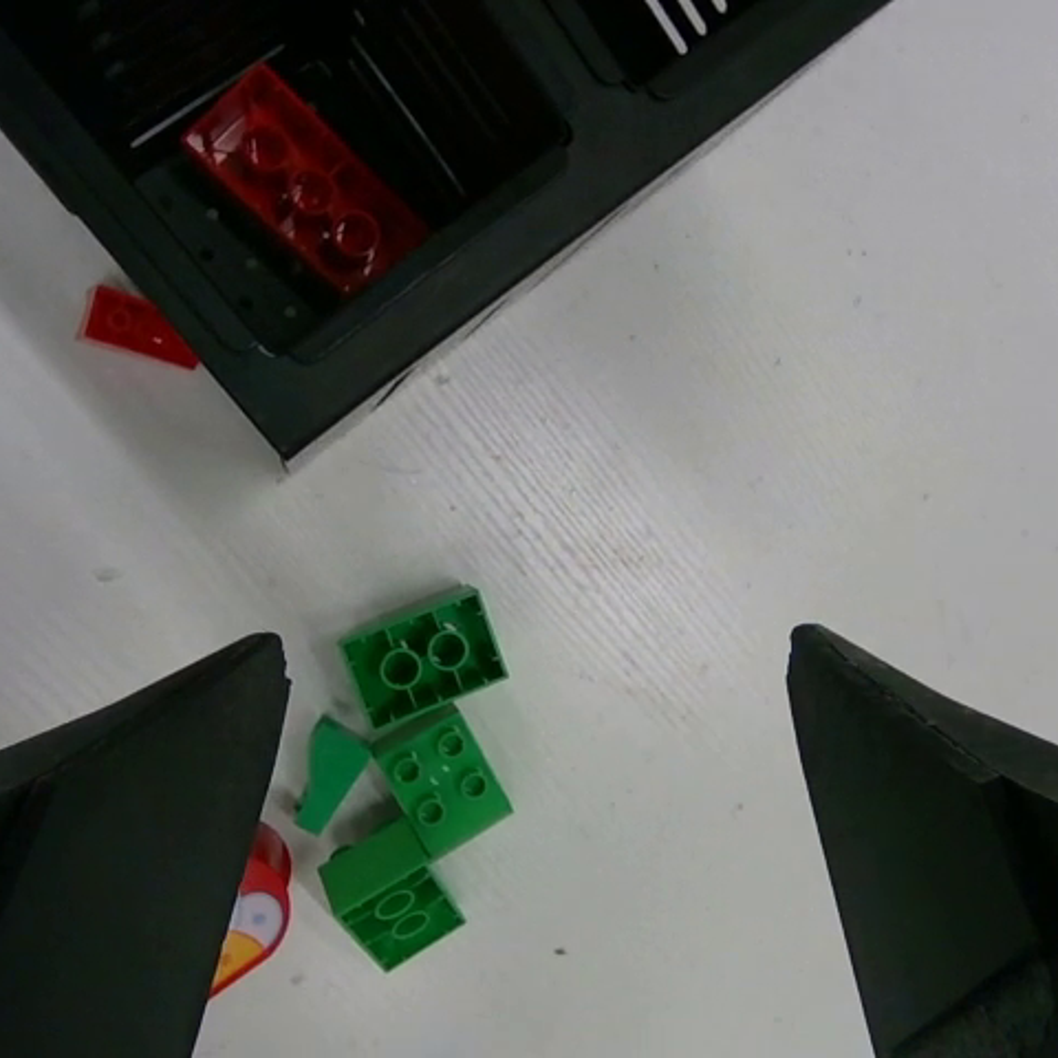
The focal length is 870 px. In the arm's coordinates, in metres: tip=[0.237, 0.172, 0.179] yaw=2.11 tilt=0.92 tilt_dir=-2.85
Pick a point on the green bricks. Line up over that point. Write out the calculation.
Green bricks: pixel (428, 655)
Going straight down, the gripper lands at: (410, 594)
Offset right in the image: about 0.003 m
Offset up in the image: about -0.018 m
Image right, in the arm's axes = (cos(yaw), sin(yaw)) = (cos(2.11), sin(2.11)) = (-0.513, 0.858)
Image up, in the arm's axes = (-sin(yaw), cos(yaw)) = (-0.858, -0.513)
Move = offset right * image right + offset up * image up = 0.003 * (-0.513, 0.858) + (-0.018) * (-0.858, -0.513) = (0.014, 0.012) m
Goal = tip + move = (0.237, 0.172) + (0.014, 0.012) = (0.251, 0.184) m
Length of the move = sqrt(0.014^2 + 0.012^2) = 0.018 m
Lined up before moving (within 0.02 m)? 0.018 < 0.02, so yes
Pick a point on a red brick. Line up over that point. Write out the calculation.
Red brick: pixel (311, 177)
Going straight down, the gripper lands at: (410, 594)
Offset right in the image: about -0.033 m
Offset up in the image: about 0.124 m
Image right, in the arm's axes = (cos(yaw), sin(yaw)) = (cos(2.11), sin(2.11)) = (-0.513, 0.858)
Image up, in the arm's axes = (-sin(yaw), cos(yaw)) = (-0.858, -0.513)
Move = offset right * image right + offset up * image up = -0.033 * (-0.513, 0.858) + 0.124 * (-0.858, -0.513) = (-0.089, -0.092) m
Goal = tip + move = (0.237, 0.172) + (-0.089, -0.092) = (0.148, 0.080) m
Length of the move = sqrt((-0.089)^2 + (-0.092)^2) = 0.128 m
Lined up before moving (within 0.02 m)? 0.128 >= 0.02, so no
